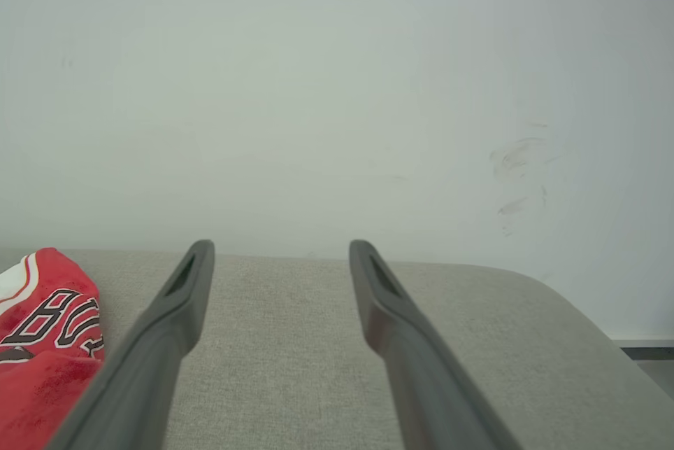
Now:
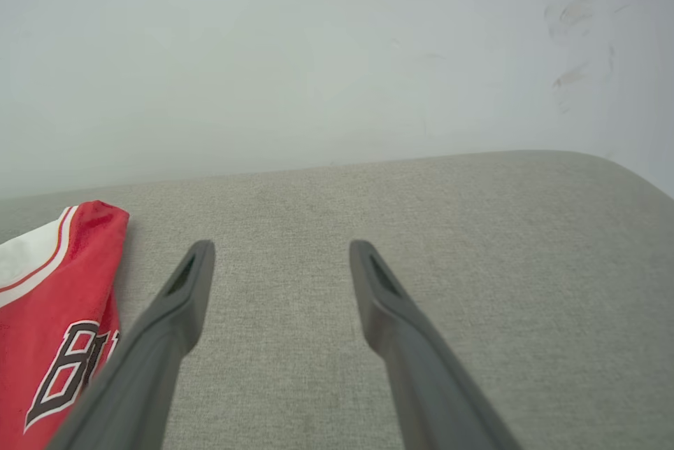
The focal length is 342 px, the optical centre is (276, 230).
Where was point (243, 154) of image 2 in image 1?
[231, 235]
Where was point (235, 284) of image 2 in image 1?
[220, 357]
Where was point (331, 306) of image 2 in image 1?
[302, 386]
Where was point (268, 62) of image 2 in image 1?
[265, 164]
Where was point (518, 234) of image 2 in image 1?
[460, 338]
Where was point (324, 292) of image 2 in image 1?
[297, 373]
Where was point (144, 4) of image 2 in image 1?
[168, 103]
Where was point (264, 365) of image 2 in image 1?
[241, 434]
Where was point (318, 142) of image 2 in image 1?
[299, 234]
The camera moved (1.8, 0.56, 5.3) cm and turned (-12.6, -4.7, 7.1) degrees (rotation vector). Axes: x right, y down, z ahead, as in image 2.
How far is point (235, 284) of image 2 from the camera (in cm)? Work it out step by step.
Match in image 1: (220, 357)
Lens distortion: small
Without the rotation = (220, 357) rotated by (12.6, 4.7, -7.1) degrees = (261, 280)
Shift in x = 261 - 235 = 26 px
Pixels from centre = 261 - 276 = -15 px
Depth = (focal length * move right - pixels from centre * move ahead) / shift = (342 * 1.8 - (-15) * 5.3) / 26 = (615.6 - (-79.5)) / 26 = 695.1 / 26 = 26.7 cm
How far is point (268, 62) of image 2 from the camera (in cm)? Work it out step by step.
Match in image 1: (265, 164)
Lens distortion: small
Without the rotation = (265, 164) rotated by (12.6, 4.7, -7.1) degrees = (280, 82)
Shift in y = 82 - 62 = 20 px
Pixels from centre = 82 - 230 = -148 px
Depth = (focal length * move down - pixels from centre * move ahead) / shift = (342 * 0.56 - (-148) * 5.3) / 20 = (191.52 - (-784.4)) / 20 = 975.92 / 20 = 48.8 cm
